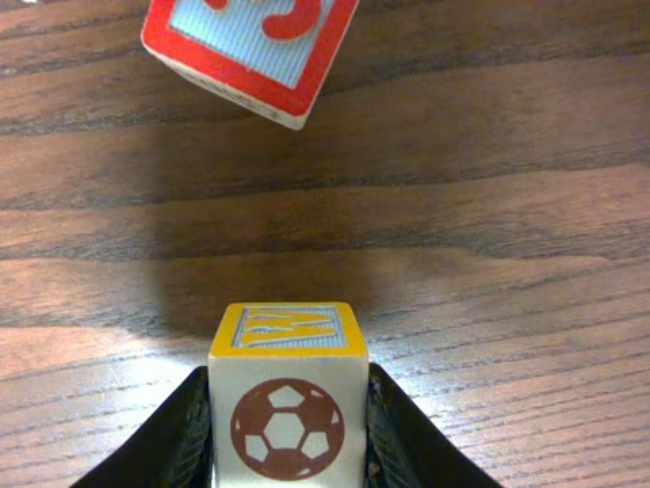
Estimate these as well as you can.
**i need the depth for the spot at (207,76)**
About 6.9 centimeters

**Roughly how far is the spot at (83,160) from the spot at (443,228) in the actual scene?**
About 8.7 centimeters

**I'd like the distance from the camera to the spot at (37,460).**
About 11.2 centimeters

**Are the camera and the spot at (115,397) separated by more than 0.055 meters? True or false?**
True

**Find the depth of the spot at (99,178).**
About 9.9 centimeters

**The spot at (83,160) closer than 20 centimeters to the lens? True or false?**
True

